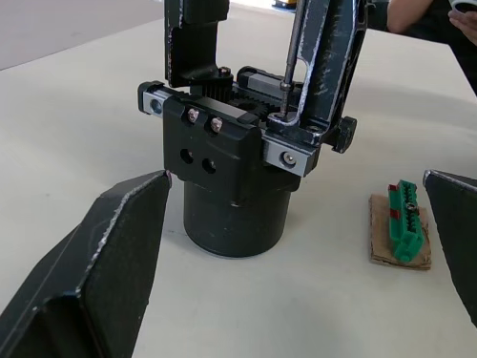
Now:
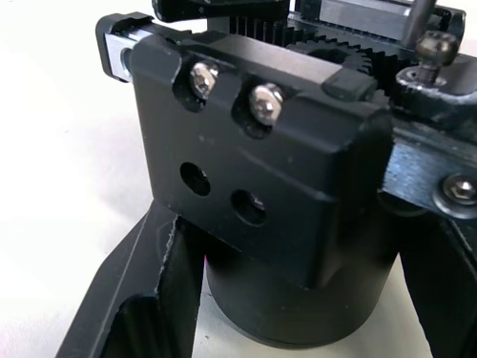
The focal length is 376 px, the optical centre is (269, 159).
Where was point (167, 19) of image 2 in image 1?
[173, 86]
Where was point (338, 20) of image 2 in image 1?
[256, 88]
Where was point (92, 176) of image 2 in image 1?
[115, 172]
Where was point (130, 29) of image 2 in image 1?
[154, 89]
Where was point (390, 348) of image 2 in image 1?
[285, 261]
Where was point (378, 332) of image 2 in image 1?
[279, 253]
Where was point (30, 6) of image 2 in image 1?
[58, 60]
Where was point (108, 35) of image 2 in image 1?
[144, 92]
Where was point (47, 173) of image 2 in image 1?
[87, 170]
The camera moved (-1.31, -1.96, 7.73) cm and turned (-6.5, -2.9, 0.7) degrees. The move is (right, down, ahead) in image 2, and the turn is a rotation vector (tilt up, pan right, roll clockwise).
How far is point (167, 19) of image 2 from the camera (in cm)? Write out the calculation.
Match in image 1: (173, 86)
Lens distortion: small
Without the rotation = (173, 86) rotated by (6.5, 2.9, -0.7) degrees = (189, 43)
Shift in y = 43 - 19 = 24 px
Pixels from centre = 43 - 159 = -116 px
Depth = (focal length * move down - pixels from centre * move ahead) / shift = (376 * (-1.96) - (-116) * 7.73) / 24 = (-736.96 - (-896.68)) / 24 = 159.72 / 24 = 6.7 cm
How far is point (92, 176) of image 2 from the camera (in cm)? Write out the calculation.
Match in image 1: (115, 172)
Lens distortion: small
Without the rotation = (115, 172) rotated by (6.5, 2.9, -0.7) degrees = (136, 131)
Shift in y = 131 - 176 = -45 px
Pixels from centre = 131 - 159 = -28 px
Depth = (focal length * move down - pixels from centre * move ahead) / shift = (376 * (-1.96) - (-28) * 7.73) / (-45) = (-736.96 - (-216.44)) / (-45) = -520.52 / (-45) = 11.6 cm
